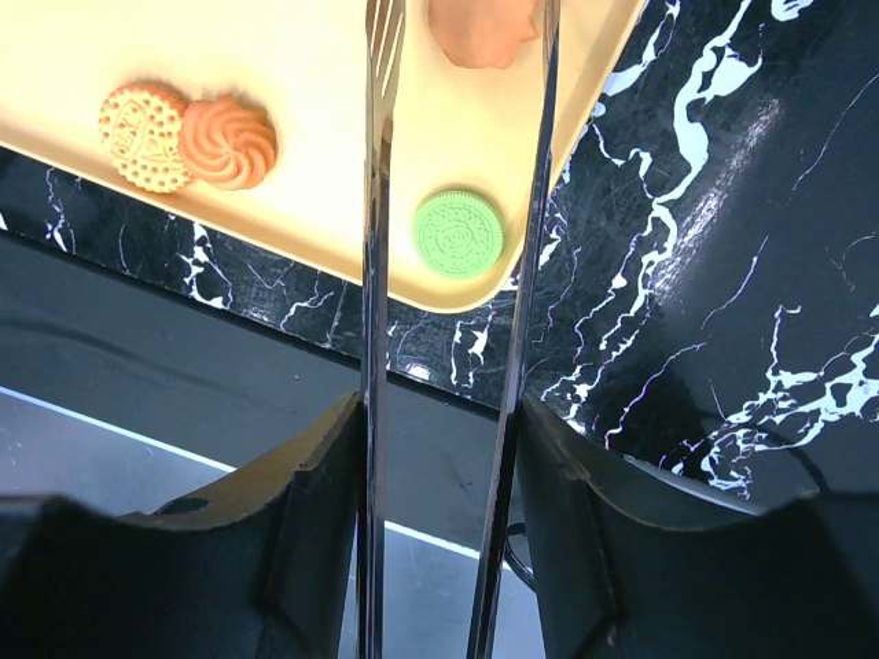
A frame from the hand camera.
Question: To move the orange cookie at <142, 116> to the centre of the picture, should it be slid left or right?
Answer: right

Question: After the wrist spins the camera 180 degrees about its viewing axis, where does the orange cookie appear, left or right?
Answer: right

Question: Laying a cloth over one half of the frame, right or left, which half leaves the part of the yellow tray at <291, 55> covered?
Answer: left

